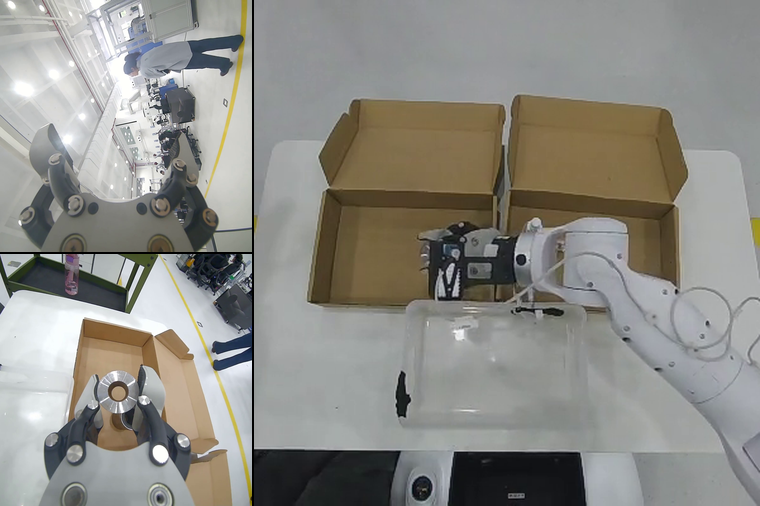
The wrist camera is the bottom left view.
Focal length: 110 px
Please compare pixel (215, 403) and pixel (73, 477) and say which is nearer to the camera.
pixel (73, 477)
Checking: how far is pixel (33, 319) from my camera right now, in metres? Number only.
0.32
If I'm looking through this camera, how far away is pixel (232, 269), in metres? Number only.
2.70
